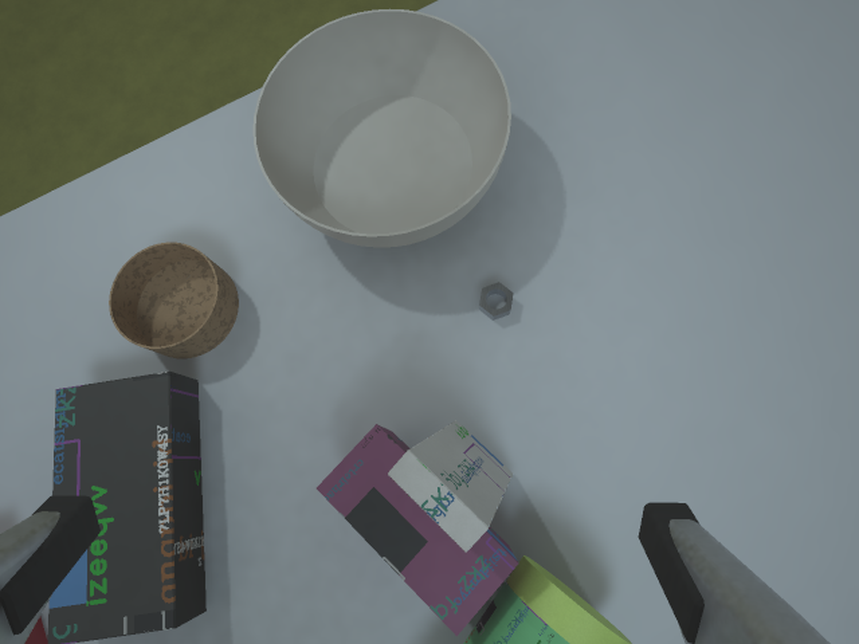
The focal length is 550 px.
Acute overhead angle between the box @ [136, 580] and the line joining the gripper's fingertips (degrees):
81°
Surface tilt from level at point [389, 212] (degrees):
0°
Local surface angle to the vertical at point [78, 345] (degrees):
90°
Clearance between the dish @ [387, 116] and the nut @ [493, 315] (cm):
4 centimetres
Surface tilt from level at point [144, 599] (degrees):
0°
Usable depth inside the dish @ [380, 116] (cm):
5 centimetres
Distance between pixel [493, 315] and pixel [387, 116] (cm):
16 centimetres
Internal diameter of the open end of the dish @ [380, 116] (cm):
15 centimetres
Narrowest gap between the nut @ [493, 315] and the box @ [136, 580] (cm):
18 centimetres
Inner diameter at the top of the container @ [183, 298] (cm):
6 centimetres
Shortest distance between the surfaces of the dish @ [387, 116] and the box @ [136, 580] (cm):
11 centimetres
